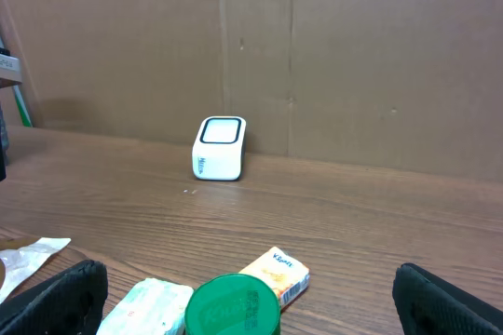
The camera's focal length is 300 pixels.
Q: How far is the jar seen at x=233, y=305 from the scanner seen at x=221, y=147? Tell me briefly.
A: From the jar to the scanner it is 36.0 centimetres.
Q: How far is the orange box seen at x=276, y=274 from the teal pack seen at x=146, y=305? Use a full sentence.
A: From the orange box to the teal pack it is 12.9 centimetres.
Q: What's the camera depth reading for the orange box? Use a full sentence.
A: The orange box appears at a camera distance of 31.2 centimetres.
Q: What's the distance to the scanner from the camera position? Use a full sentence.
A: Looking through the camera, the scanner is about 54.1 centimetres away.
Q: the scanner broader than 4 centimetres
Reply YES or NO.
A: YES
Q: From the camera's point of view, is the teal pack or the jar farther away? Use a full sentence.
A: Given the jar and the teal pack, the farther one from the lens is the teal pack.
